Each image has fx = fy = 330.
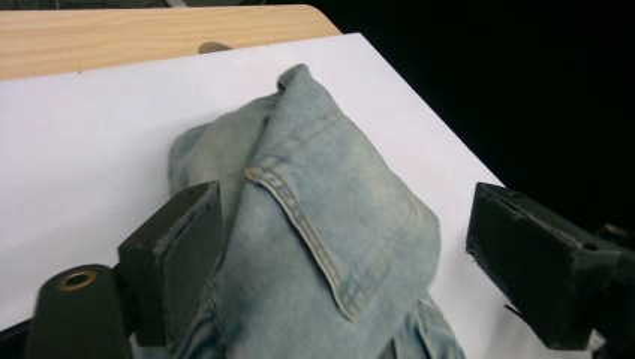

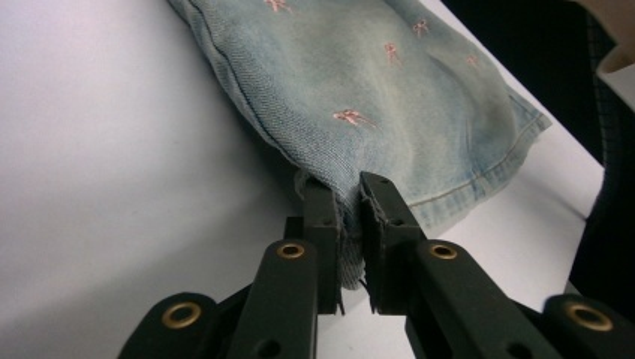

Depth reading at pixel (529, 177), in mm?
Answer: About 313 mm
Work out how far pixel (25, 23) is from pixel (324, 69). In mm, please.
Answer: About 134 mm
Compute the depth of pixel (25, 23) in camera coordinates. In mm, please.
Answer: About 136 mm
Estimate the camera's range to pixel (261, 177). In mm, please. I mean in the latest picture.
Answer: About 153 mm
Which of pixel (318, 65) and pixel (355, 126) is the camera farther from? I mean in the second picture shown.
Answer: Pixel (318, 65)
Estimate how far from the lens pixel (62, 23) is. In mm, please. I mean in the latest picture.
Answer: About 145 mm
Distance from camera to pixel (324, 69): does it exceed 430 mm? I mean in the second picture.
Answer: No
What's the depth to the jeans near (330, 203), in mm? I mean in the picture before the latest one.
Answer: About 185 mm
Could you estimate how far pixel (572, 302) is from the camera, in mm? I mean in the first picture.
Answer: About 66 mm
